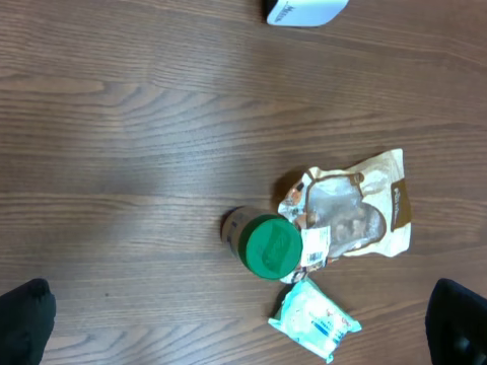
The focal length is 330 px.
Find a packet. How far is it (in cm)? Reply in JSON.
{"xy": [316, 323], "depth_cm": 43.6}
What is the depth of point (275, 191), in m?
0.43
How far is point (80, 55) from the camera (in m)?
0.35
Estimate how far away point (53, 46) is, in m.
0.34
